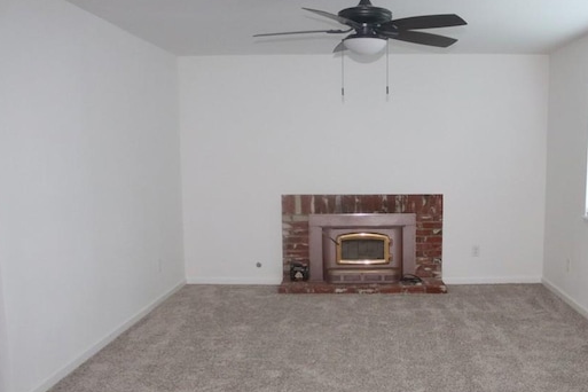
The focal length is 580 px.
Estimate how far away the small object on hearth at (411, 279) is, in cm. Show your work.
Endpoints: (400, 279), (422, 279)
Real size ≈ 21.2 cm
Apparent size = 422 − 400 = 22 px
Distance = focal length × real size ÷ apparent size = 580 × 21.2 ÷ 22 = 558.9 cm
